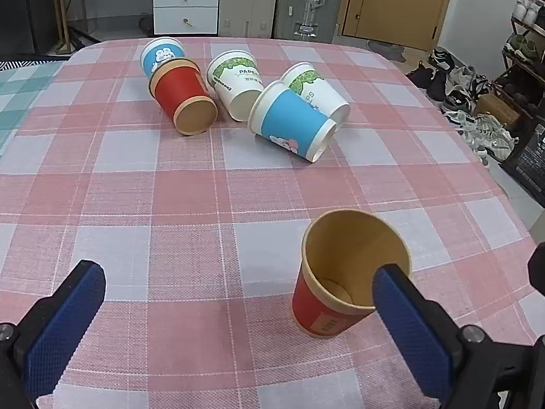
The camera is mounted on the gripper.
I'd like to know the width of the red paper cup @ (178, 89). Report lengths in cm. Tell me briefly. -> Close to 5.7 centimetres.
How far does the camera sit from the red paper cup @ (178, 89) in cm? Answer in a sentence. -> I'd estimate 36.9 centimetres.
